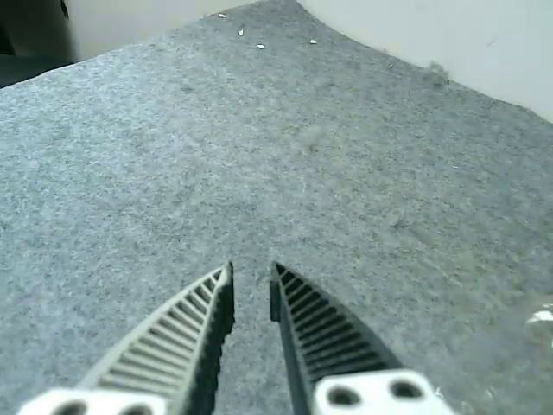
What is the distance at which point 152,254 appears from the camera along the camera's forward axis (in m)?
0.234

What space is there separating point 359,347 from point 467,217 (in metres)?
0.216

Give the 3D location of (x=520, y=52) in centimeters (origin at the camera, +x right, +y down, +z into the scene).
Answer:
(22.5, -14.4, 35.7)

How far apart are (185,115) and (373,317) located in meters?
0.211

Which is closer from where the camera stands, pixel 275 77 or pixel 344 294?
pixel 344 294

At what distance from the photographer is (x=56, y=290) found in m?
0.215

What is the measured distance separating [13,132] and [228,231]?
0.598 ft

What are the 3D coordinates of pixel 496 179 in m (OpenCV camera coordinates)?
(0.166, -0.023, 0.294)

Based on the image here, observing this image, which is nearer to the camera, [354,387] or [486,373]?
[354,387]

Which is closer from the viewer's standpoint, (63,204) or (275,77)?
(63,204)

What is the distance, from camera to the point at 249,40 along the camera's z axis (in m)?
0.402

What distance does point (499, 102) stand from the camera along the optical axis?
0.361 meters

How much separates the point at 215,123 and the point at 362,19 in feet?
0.742

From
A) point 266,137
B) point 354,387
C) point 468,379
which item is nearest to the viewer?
point 354,387

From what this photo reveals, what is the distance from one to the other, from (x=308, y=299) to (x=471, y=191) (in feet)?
0.736

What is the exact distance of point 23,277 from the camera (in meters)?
0.218

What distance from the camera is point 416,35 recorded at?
39.6 centimetres

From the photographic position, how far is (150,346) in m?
0.092

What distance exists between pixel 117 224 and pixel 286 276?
161mm

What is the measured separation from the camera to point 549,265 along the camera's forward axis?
0.248 m

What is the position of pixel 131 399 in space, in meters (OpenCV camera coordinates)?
(-0.027, 0.035, 0.073)

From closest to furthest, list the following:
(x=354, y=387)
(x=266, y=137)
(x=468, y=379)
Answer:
(x=354, y=387)
(x=468, y=379)
(x=266, y=137)

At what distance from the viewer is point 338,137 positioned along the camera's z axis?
31.5cm
